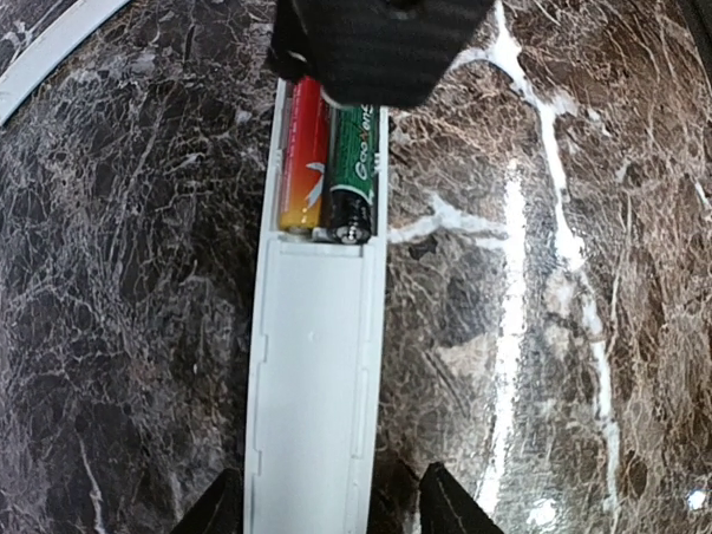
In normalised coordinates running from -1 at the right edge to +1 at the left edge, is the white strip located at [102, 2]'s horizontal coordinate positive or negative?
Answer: positive
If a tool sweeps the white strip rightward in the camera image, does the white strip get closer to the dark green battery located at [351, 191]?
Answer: yes
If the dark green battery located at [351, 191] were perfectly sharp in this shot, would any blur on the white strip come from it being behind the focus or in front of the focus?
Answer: behind the focus
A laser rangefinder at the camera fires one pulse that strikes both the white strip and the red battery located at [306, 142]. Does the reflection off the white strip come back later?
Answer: yes
